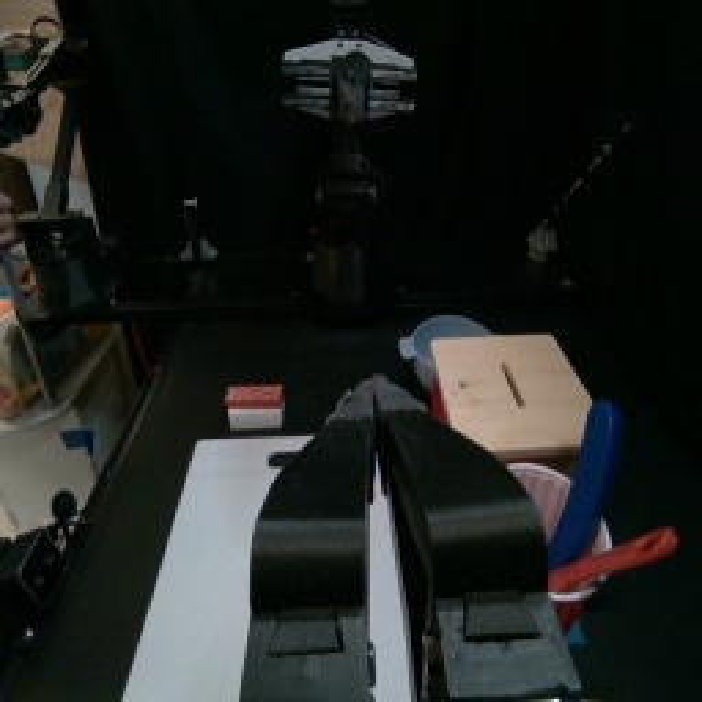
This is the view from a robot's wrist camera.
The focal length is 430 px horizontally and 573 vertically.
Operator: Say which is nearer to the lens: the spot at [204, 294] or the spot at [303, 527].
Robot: the spot at [303, 527]
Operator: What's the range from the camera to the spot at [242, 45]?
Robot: 30.4 inches
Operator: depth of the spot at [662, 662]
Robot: 14.9 inches
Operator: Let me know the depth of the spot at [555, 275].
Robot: 34.1 inches
